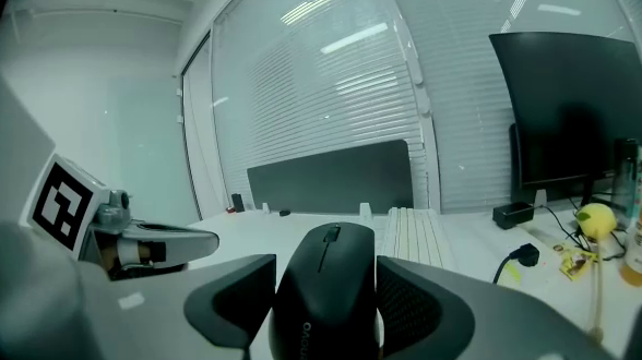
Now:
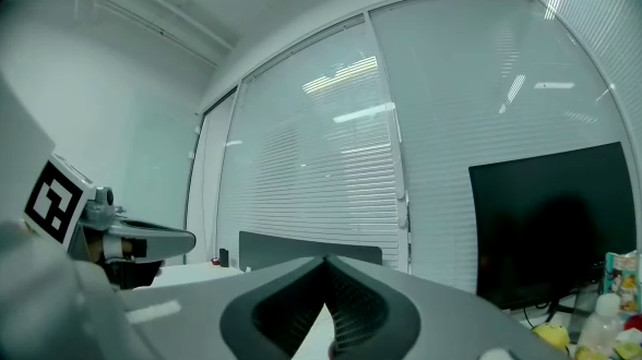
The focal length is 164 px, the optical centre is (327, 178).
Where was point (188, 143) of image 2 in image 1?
[173, 108]
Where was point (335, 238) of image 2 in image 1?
[351, 146]
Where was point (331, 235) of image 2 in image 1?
[346, 144]
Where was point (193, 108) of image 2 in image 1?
[169, 71]
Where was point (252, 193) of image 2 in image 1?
[251, 128]
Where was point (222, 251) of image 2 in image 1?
[234, 196]
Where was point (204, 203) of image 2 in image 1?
[205, 161]
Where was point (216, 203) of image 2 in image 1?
[217, 153]
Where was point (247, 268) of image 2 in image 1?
[262, 207]
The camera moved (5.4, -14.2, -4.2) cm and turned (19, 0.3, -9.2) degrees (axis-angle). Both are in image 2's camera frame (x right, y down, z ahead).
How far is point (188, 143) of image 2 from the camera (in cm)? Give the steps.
In image 1: (173, 108)
Lens distortion: too large to triangulate
Depth by eye ≈ 164.7 cm
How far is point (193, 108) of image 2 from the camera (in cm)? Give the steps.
In image 1: (169, 71)
Lens distortion: too large to triangulate
Depth by eye ≈ 172.0 cm
